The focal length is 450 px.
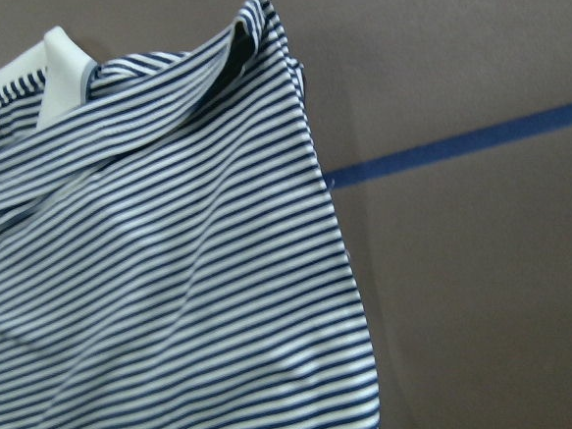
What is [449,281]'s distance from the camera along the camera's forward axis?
0.698 ft

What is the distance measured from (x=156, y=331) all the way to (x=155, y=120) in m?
0.117

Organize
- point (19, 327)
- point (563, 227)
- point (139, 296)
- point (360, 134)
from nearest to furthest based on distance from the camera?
point (563, 227) → point (360, 134) → point (139, 296) → point (19, 327)

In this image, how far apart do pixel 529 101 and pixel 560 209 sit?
0.167ft

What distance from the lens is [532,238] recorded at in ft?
0.665

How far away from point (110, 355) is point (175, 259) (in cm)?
6.6

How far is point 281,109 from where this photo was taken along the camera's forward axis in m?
0.228

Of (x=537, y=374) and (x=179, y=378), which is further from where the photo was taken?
(x=179, y=378)

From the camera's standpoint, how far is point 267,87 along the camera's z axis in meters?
0.233

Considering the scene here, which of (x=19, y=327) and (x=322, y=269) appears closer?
(x=322, y=269)

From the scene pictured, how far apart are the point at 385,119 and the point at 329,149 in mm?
32

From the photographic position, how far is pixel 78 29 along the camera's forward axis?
0.292m

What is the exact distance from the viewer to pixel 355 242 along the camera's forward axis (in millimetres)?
227

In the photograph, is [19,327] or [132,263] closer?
[132,263]

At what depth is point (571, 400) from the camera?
0.194 m

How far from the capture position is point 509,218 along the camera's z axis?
20.6 centimetres

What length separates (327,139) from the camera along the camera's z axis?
235mm

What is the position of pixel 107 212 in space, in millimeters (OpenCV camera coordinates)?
(-102, -1, 260)

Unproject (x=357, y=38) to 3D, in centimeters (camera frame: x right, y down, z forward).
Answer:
(3.7, -9.1, 23.3)

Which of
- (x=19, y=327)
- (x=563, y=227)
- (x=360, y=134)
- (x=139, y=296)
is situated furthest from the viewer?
(x=19, y=327)

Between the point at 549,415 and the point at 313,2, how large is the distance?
0.752 ft

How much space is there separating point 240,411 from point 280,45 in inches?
7.33

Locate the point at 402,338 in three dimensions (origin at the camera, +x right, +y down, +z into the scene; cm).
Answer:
(5.6, 5.9, 21.7)
